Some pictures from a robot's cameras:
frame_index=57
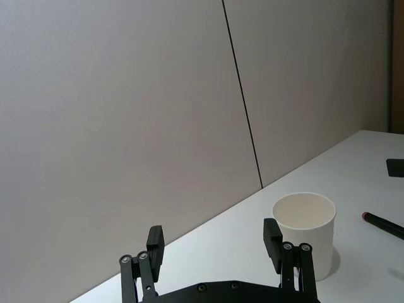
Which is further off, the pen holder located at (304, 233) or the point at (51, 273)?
point at (51, 273)
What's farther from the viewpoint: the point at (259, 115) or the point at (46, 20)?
point at (259, 115)
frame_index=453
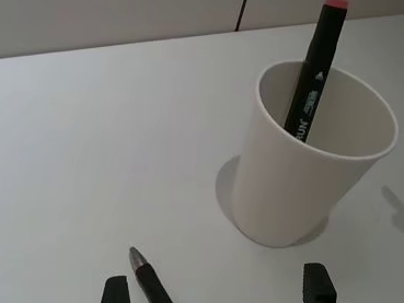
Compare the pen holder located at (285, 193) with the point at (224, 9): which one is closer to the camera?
pen holder located at (285, 193)
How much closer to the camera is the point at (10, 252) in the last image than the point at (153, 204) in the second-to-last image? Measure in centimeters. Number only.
23.8
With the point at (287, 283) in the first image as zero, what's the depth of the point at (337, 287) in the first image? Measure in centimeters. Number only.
20.7
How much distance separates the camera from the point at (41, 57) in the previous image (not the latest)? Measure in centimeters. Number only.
36.8
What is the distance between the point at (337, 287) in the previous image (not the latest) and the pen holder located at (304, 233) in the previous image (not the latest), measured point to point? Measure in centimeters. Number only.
10.8
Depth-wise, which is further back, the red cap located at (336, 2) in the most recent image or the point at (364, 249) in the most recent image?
point at (364, 249) in the most recent image
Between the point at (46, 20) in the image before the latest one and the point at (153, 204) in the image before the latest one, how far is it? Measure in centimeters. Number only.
35.4
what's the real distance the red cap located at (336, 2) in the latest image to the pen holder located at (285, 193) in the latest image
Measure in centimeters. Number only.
11.6
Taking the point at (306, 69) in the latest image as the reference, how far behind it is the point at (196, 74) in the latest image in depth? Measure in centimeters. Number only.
15.5
